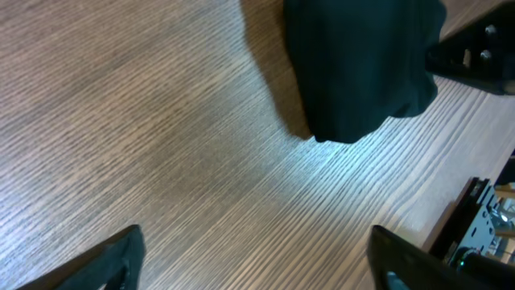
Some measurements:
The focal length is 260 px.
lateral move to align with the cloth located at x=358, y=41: 89mm to the right.
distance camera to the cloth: 229mm.
